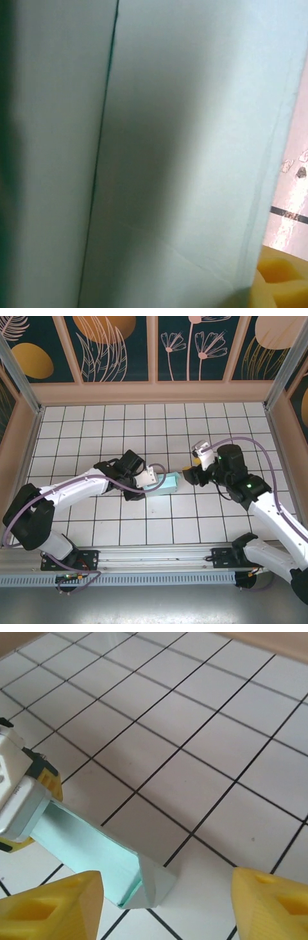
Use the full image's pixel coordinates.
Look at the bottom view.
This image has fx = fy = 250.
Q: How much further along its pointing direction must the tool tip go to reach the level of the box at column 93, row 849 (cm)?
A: Roughly 9.2 centimetres.
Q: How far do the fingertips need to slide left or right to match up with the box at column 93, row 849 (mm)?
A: Left 56 millimetres.
